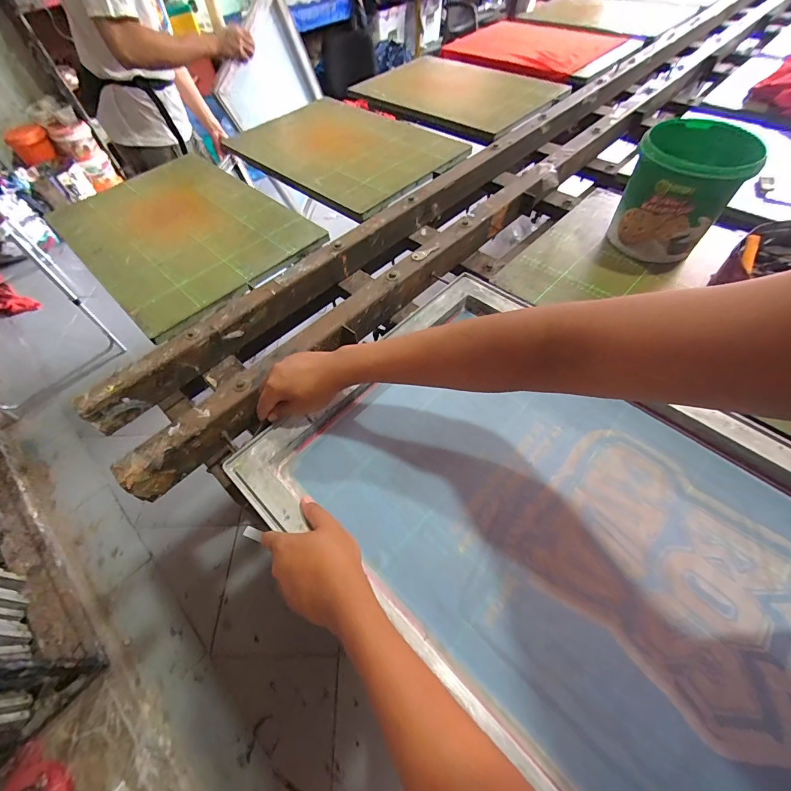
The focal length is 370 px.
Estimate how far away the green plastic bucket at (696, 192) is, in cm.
62.5
